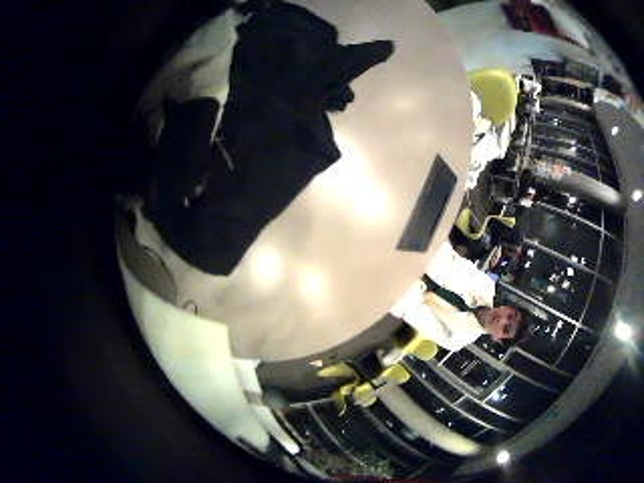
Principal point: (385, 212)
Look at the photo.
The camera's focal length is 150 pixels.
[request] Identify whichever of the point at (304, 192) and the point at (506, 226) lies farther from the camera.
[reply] the point at (506, 226)
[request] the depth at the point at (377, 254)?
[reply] 29.5 centimeters
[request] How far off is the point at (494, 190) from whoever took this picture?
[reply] 284.8 centimeters
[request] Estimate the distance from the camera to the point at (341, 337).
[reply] 31.7 centimeters
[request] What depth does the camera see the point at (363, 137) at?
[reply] 19.8 centimeters
